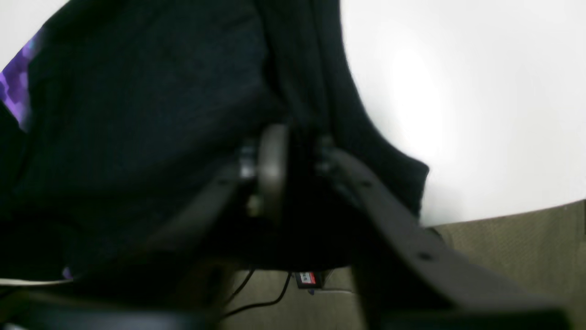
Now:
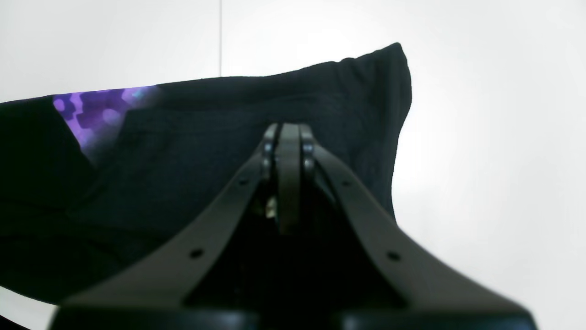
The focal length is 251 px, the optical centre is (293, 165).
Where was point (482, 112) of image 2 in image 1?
out of view
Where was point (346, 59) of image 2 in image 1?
out of view
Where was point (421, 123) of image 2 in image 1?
out of view
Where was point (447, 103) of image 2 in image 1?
out of view
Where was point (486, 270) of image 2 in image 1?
[535, 53]
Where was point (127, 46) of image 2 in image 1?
out of view
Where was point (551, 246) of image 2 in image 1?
out of view
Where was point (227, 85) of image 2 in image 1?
out of view
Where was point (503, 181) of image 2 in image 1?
out of view
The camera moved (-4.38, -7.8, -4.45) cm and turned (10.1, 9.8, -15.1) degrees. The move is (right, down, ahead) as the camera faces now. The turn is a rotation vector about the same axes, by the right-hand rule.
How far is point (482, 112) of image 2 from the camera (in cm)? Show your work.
Same point in image 1: out of view, so can't triangulate
Estimated depth ≈ 18.5 cm
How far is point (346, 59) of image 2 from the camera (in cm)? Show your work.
Same point in image 1: out of view, so can't triangulate
Estimated depth ≈ 17.7 cm
